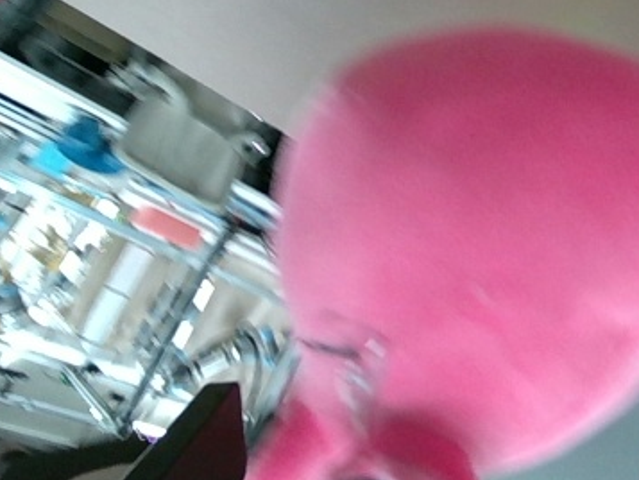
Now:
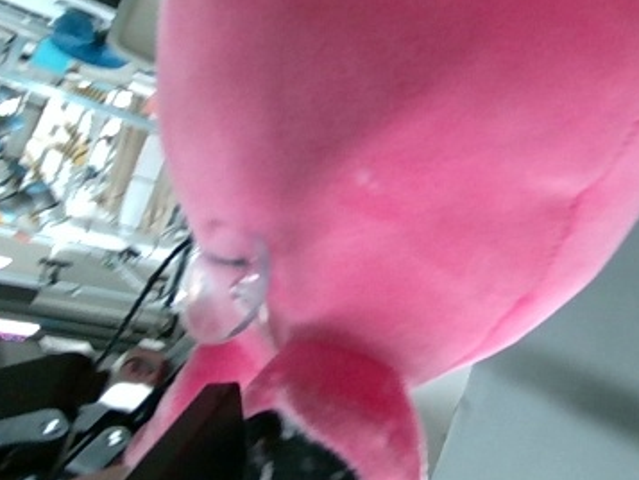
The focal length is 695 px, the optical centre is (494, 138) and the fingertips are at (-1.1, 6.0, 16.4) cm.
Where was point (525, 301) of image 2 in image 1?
[577, 409]
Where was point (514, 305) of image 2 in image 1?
[568, 411]
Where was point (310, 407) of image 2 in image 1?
[405, 475]
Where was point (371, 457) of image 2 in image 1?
out of view
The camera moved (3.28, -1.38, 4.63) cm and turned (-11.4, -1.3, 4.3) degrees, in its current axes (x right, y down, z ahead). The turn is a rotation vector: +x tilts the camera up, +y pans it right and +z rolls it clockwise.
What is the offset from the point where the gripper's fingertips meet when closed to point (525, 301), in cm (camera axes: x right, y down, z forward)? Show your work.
In image 1: (577, 409)
Lens distortion: small
Corrected for the turn = (577, 409) rotated by (11.4, 1.3, -4.3) degrees = (602, 253)
Shift in x = 602 - 525 = 77 px
Pixels from centre = 602 - 494 = 108 px
Depth = (focal length · move right - pixels from centre · move ahead) / shift = (695 · 3.28 - 108 · 4.63) / 77 = (2279.6 - 500.04) / 77 = 1779.56 / 77 = 23.1 cm
Right of the camera = (x - centre x) · depth / focal length = (525 - 494) · 23.1 / 695 = 1.0 cm
Down from the camera = (y - centre y) · depth / focal length = (301 - 138) · 23.1 / 695 = 5.4 cm
From the fingertips = (right, down, depth) - fingertips = (1.0, 5.4, 23.1) - (-1.1, 6.0, 16.4) = (2.1, -0.6, 6.7) cm
Is that point where the fingertips would close? no
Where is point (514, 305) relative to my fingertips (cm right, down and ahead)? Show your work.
In image 1: (568, 411)
Lens distortion: small
Corrected for the turn = (568, 411) rotated by (11.4, 1.3, -4.3) degrees = (594, 255)
Shift in x = 594 - 514 = 80 px
Pixels from centre = 594 - 494 = 100 px
Depth = (focal length · move right - pixels from centre · move ahead) / shift = (695 · 3.28 - 100 · 4.63) / 80 = (2279.6 - 463) / 80 = 1816.6 / 80 = 22.7 cm
Right of the camera = (x - centre x) · depth / focal length = (514 - 494) · 22.7 / 695 = 0.7 cm
Down from the camera = (y - centre y) · depth / focal length = (305 - 138) · 22.7 / 695 = 5.5 cm
From the fingertips = (right, down, depth) - fingertips = (0.7, 5.5, 22.7) - (-1.1, 6.0, 16.4) = (1.8, -0.5, 6.3) cm
Is that point where the fingertips would close? no
